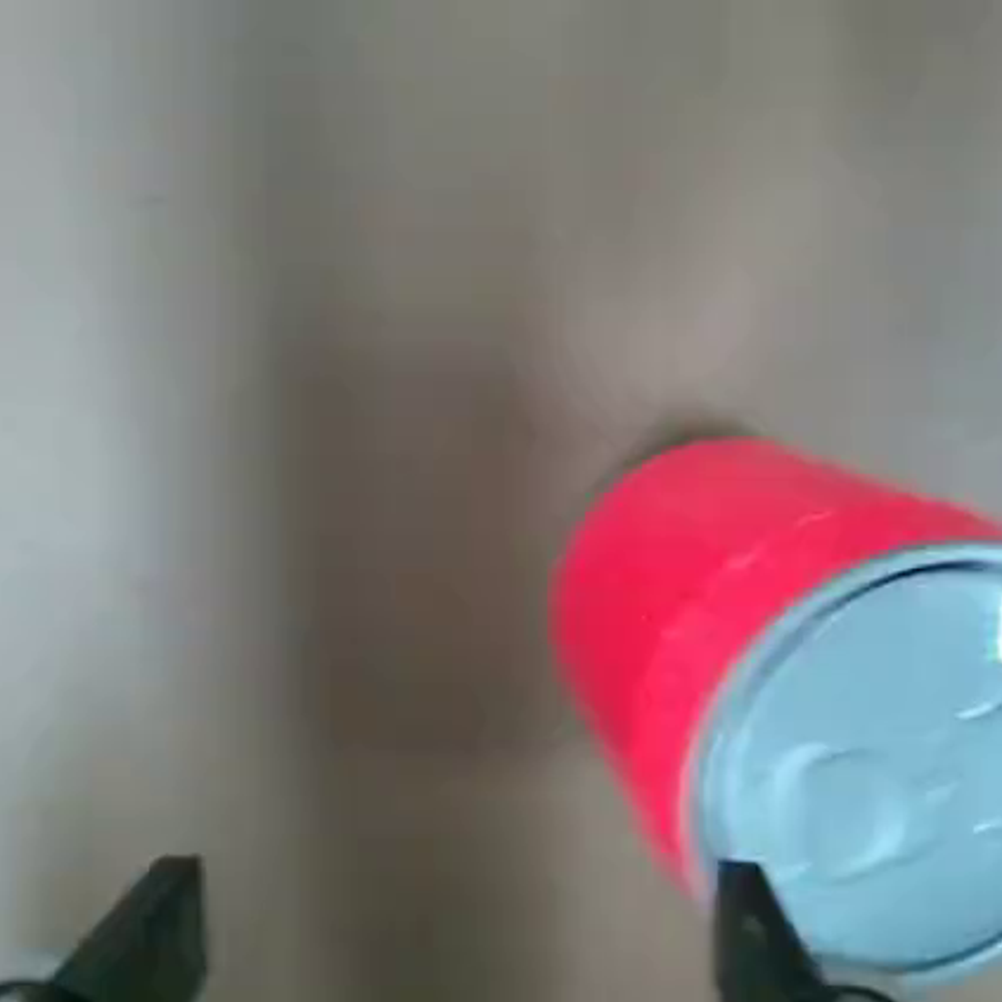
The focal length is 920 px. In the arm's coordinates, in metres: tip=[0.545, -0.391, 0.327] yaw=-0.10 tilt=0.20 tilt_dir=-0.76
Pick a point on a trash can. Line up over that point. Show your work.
Trash can: at (842, 714)
Where the gripper would land: (407, 525)
Offset right in the picture ≈ 0.136 m
Offset up in the picture ≈ -0.031 m
Picture right, in the arm's axes = (cos(yaw), sin(yaw)) = (cos(-0.10), sin(-0.10)) = (0.995, -0.100)
Picture up, in the arm's axes = (-sin(yaw), cos(yaw)) = (0.100, 0.995)
Move = offset right · picture right + offset up · picture up = 0.136 · (0.995, -0.100) + (-0.031) · (0.100, 0.995) = (0.132, -0.044) m
New position = tip + move = (0.545, -0.391) + (0.132, -0.044) = (0.677, -0.435) m
Distance to move = √(0.132² + (-0.044)²) = 0.139 m
Lined up before moving (within 0.02 m)? 0.139 ≥ 0.02, so no
